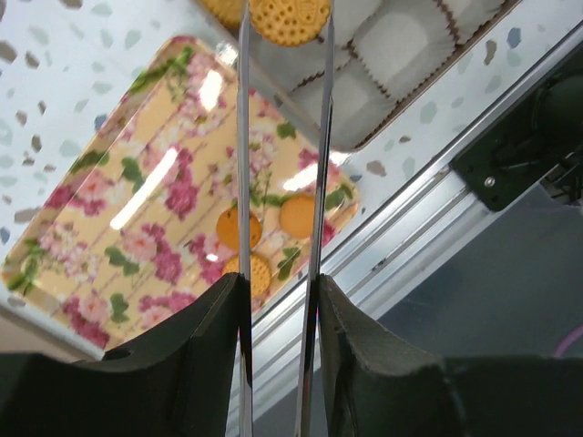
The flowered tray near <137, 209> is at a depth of 32.8 cm.
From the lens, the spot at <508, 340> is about 39.1 cm away.
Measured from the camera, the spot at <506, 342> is 39.2 cm away.
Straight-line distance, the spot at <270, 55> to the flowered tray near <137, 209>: 18.2 cm.
